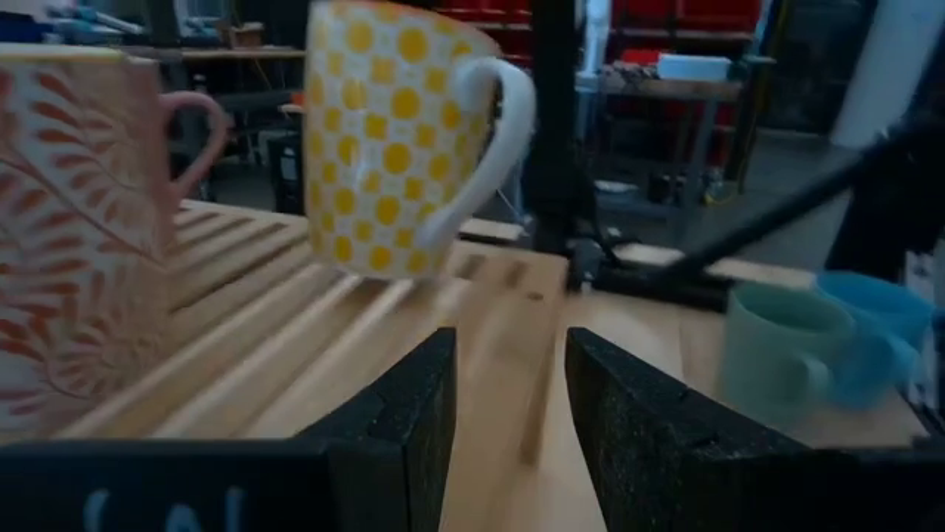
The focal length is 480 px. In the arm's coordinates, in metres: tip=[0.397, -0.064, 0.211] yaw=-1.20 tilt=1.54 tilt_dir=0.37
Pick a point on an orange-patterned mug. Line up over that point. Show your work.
Orange-patterned mug: at (90, 197)
Where the gripper would land: (496, 508)
Error right in the image ≈ -0.119 m
Error up in the image ≈ 0.033 m
Image right, in the arm's axes = (cos(yaw), sin(yaw)) = (cos(-1.20), sin(-1.20)) = (0.362, -0.932)
Image up, in the arm's axes = (-sin(yaw), cos(yaw)) = (0.932, 0.362)
Move = error right · image right + error up · image up = -0.119 · (0.362, -0.932) + 0.033 · (0.932, 0.362) = (-0.012, 0.123) m
Goal = tip + move = (0.397, -0.064) + (-0.012, 0.123) = (0.385, 0.059) m
Distance to move = √((-0.012)² + 0.123²) = 0.124 m
Lined up before moving (within 0.02 m)? 0.124 ≥ 0.02, so no
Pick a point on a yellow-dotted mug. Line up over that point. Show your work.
Yellow-dotted mug: at (405, 67)
Where the gripper would land: (496, 508)
Error right in the image ≈ -0.042 m
Error up in the image ≈ 0.094 m
Image right, in the arm's axes = (cos(yaw), sin(yaw)) = (cos(-1.20), sin(-1.20)) = (0.362, -0.932)
Image up, in the arm's axes = (-sin(yaw), cos(yaw)) = (0.932, 0.362)
Move = error right · image right + error up · image up = -0.042 · (0.362, -0.932) + 0.094 · (0.932, 0.362) = (0.072, 0.073) m
Goal = tip + move = (0.397, -0.064) + (0.072, 0.073) = (0.469, 0.009) m
Distance to move = √(0.072² + 0.073²) = 0.103 m
Lined up before moving (within 0.02 m)? 0.103 ≥ 0.02, so no
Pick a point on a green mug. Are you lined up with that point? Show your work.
Green mug: at (765, 333)
Where the gripper would land: (496, 508)
Error right in the image ≈ 0.223 m
Error up in the image ≈ 0.229 m
Image right, in the arm's axes = (cos(yaw), sin(yaw)) = (cos(-1.20), sin(-1.20)) = (0.362, -0.932)
Image up, in the arm's axes = (-sin(yaw), cos(yaw)) = (0.932, 0.362)
Move = error right · image right + error up · image up = 0.223 · (0.362, -0.932) + 0.229 · (0.932, 0.362) = (0.294, -0.125) m
Goal = tip + move = (0.397, -0.064) + (0.294, -0.125) = (0.691, -0.189) m
Distance to move = √(0.294² + (-0.125)²) = 0.319 m
Lined up (within 0.02 m)? 0.319 ≥ 0.02, so no
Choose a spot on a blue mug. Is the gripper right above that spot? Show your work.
Blue mug: at (883, 348)
Where the gripper would land: (496, 508)
Error right in the image ≈ 0.331 m
Error up in the image ≈ 0.238 m
Image right, in the arm's axes = (cos(yaw), sin(yaw)) = (cos(-1.20), sin(-1.20)) = (0.362, -0.932)
Image up, in the arm's axes = (-sin(yaw), cos(yaw)) = (0.932, 0.362)
Move = error right · image right + error up · image up = 0.331 · (0.362, -0.932) + 0.238 · (0.932, 0.362) = (0.342, -0.222) m
Goal = tip + move = (0.397, -0.064) + (0.342, -0.222) = (0.739, -0.286) m
Distance to move = √(0.342² + (-0.222)²) = 0.408 m
Lined up (within 0.02 m)? 0.408 ≥ 0.02, so no
